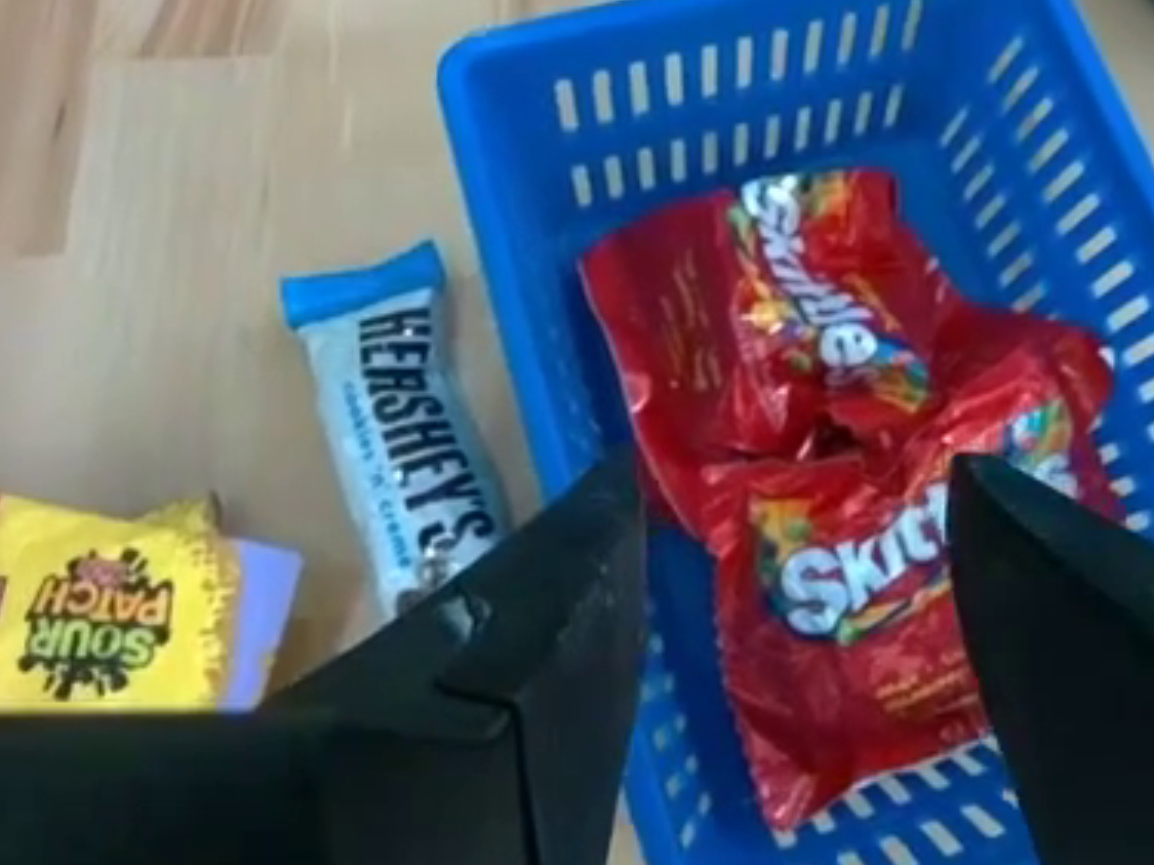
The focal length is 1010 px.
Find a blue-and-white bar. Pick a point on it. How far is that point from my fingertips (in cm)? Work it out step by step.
Where the fingertips would meet: at (823, 508), depth ≈ 10.9 cm
Blue-and-white bar: at (413, 420), depth ≈ 19.2 cm
Forward = object depth − fingertip depth = 19.2 − 10.9 = 8.3 cm
Right of the fingertips ≈ -7.0 cm
Down from the fingertips ≈ -0.3 cm
Total distance = √(forward² + right² + down²) = √(8.3² + (-7.0)² + (-0.3)²) = 10.9 cm
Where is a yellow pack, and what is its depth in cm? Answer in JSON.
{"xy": [41, 607], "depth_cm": 16.5}
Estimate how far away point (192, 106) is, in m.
0.226
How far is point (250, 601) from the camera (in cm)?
17.1
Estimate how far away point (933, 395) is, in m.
0.181
